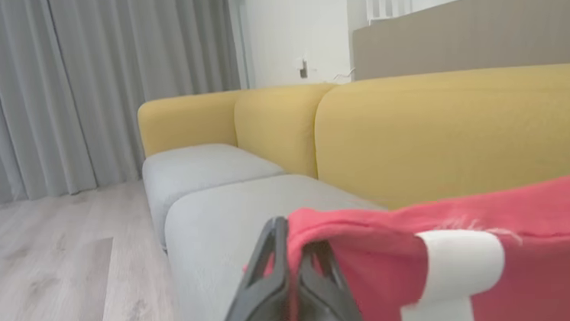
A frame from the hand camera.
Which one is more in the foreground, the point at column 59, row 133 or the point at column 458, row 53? point at column 458, row 53
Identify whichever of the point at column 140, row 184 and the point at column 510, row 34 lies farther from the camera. point at column 140, row 184
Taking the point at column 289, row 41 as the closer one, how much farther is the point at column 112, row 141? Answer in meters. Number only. 0.84
